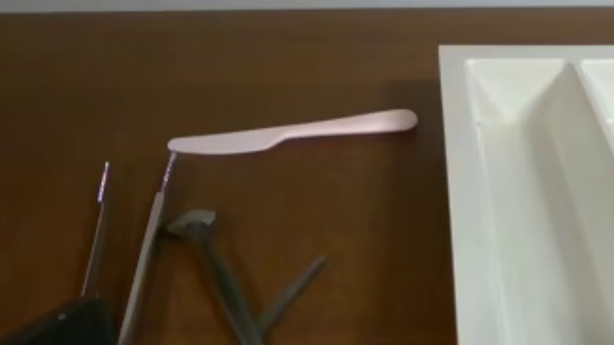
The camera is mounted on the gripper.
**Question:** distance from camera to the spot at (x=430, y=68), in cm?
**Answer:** 50.4 centimeters

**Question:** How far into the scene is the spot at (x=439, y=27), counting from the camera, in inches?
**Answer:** 22.3 inches

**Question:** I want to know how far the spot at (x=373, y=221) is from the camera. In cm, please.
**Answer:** 36.4 centimeters

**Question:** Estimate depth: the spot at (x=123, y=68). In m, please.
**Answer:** 0.556 meters

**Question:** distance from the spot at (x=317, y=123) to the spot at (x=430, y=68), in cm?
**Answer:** 12.4 centimeters

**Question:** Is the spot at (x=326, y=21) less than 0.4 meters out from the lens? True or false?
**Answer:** false

